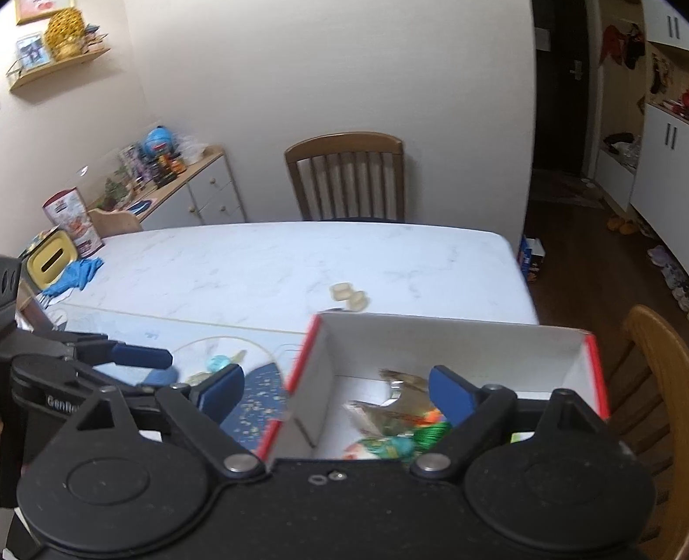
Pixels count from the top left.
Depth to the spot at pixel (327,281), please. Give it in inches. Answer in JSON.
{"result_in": 21}
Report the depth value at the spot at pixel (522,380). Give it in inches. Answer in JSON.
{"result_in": 12}
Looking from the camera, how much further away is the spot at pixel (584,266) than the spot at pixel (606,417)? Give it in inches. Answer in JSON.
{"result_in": 53}
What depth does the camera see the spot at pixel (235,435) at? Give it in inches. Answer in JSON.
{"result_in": 13}
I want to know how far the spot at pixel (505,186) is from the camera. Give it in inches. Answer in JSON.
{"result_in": 47}
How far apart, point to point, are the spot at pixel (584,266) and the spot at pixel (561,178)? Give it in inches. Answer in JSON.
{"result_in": 48}
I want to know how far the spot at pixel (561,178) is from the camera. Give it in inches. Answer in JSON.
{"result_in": 90}
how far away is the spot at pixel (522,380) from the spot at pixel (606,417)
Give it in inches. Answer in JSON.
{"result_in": 5}
